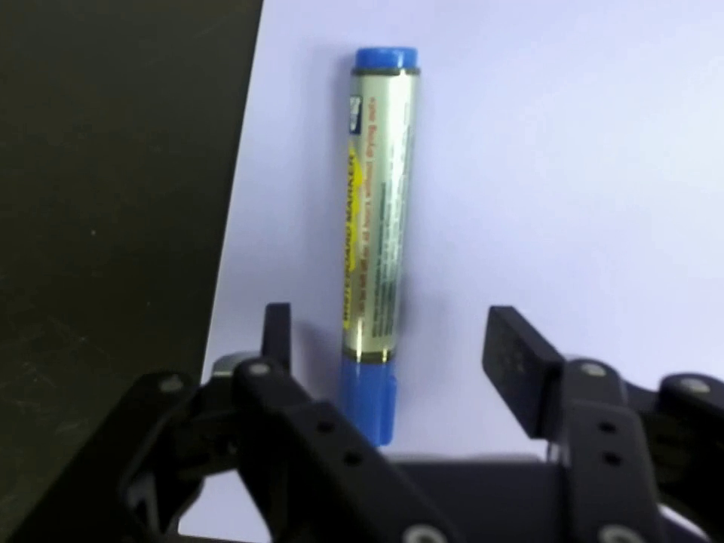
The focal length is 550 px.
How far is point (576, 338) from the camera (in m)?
0.20
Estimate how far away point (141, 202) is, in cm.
17.6
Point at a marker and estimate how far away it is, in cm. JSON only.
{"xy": [385, 69], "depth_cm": 15.5}
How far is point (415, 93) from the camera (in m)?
0.16
